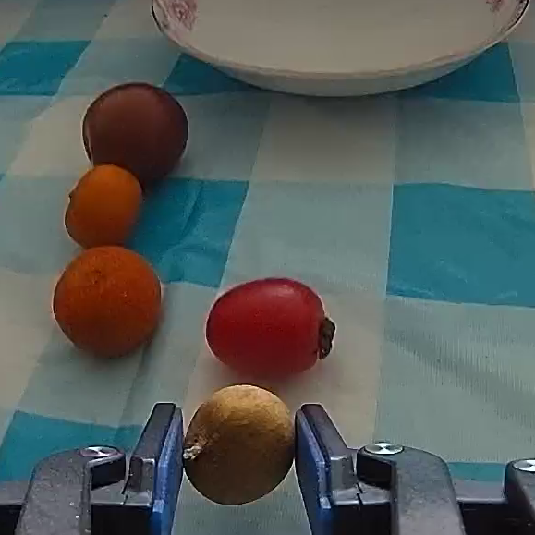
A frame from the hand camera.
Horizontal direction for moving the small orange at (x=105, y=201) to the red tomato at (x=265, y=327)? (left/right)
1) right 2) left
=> 1)
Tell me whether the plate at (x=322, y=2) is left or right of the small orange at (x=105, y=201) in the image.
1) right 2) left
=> 1)
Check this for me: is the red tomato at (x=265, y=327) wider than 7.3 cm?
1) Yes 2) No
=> 2)
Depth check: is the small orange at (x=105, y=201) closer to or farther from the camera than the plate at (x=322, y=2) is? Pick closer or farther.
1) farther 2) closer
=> 2)
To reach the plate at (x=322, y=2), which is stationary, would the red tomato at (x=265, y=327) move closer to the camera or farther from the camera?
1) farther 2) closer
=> 1)
